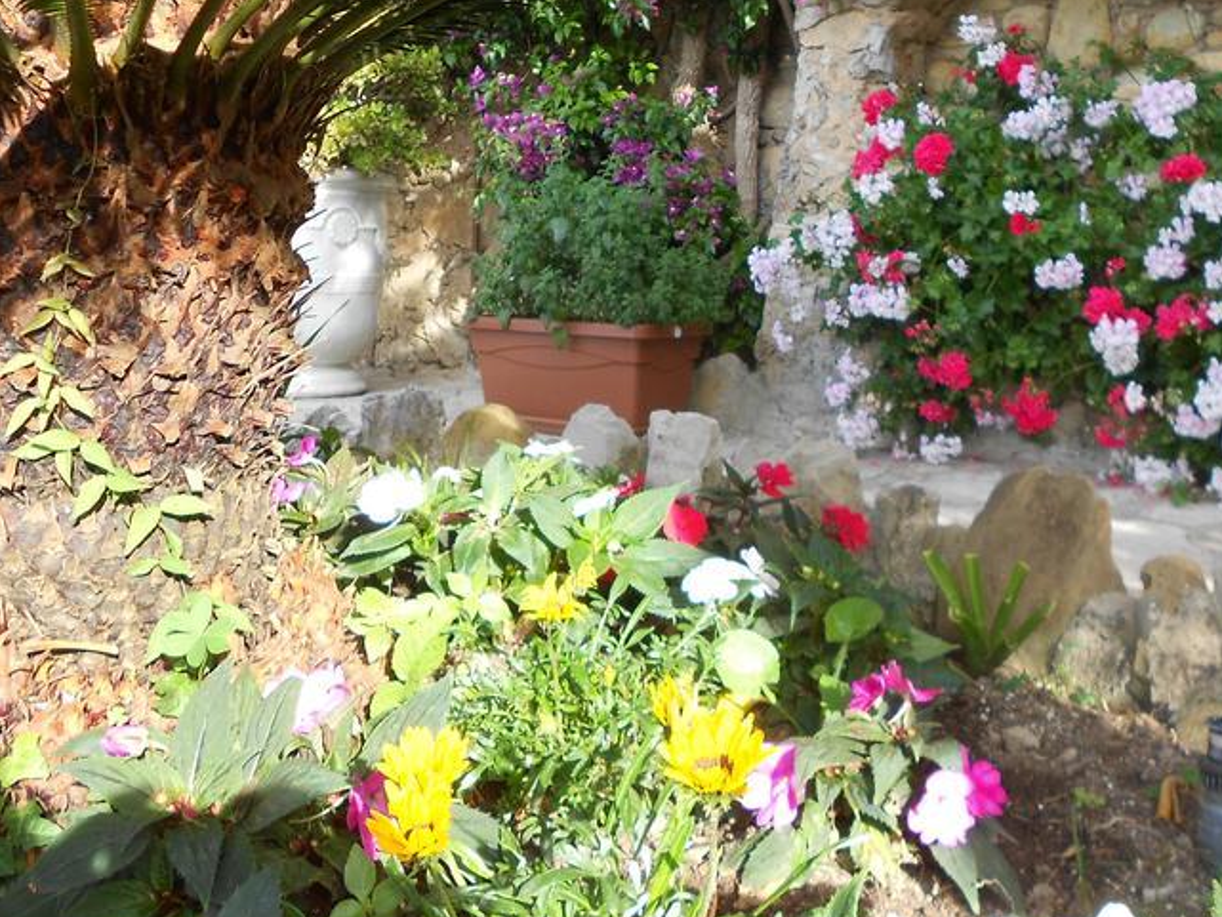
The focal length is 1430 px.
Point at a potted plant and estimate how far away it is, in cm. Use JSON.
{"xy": [599, 241], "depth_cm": 354.7}
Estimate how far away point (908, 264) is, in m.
3.312
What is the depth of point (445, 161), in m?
4.573
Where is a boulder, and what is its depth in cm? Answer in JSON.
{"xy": [1047, 550], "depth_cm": 206.2}
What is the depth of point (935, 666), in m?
1.731
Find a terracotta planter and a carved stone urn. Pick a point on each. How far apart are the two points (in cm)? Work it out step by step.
Terracotta planter: at (586, 366), depth ~ 356.3 cm
Carved stone urn: at (340, 281), depth ~ 404.5 cm
Difference across the image ~ 75.7 cm
Depth difference = 404.5 - 356.3 = 48.2 cm
Total distance = sqrt(difference across the image**2 + depth difference**2) = sqrt(75.7**2 + 48.2**2) = 89.7 cm
